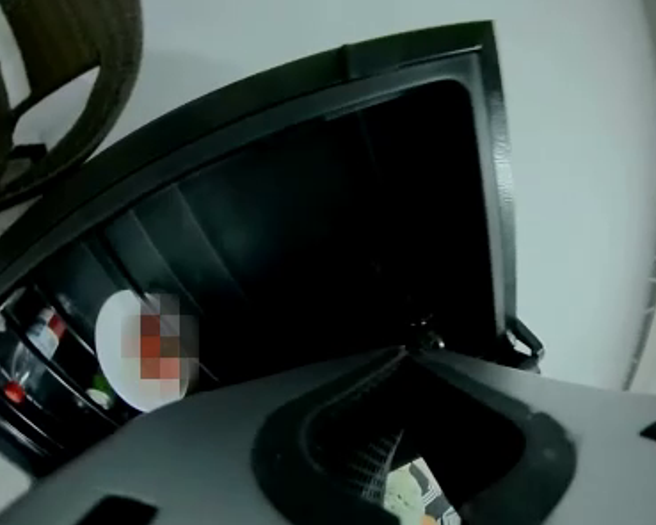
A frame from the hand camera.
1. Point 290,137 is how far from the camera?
The distance between the lens and point 290,137 is 402 mm.
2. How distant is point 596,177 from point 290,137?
Straight-line distance, point 290,137 to point 596,177: 1144 mm.
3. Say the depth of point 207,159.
Point 207,159 lies at roughly 145 mm from the camera.
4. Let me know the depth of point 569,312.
As far as I can tell, point 569,312 is 974 mm from the camera.
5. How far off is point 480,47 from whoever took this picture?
From the viewpoint of this photo, point 480,47 is 118 mm away.
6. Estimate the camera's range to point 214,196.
Seen from the camera, point 214,196 lies at a depth of 433 mm.
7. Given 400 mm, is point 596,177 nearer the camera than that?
nope
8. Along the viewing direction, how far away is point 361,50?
Along the camera's viewing axis, point 361,50 is 120 mm out.
